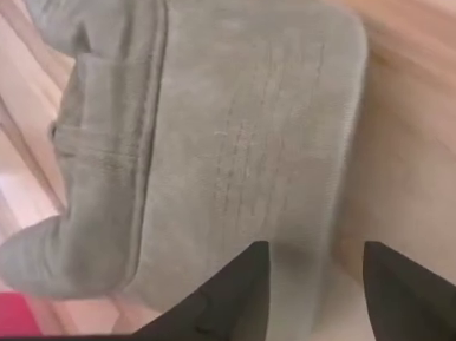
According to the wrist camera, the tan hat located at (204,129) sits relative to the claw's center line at 3.0 centimeters up.
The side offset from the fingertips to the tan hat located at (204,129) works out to 3.7 centimeters left.
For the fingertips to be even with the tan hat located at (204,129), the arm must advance 3.2 centimeters.
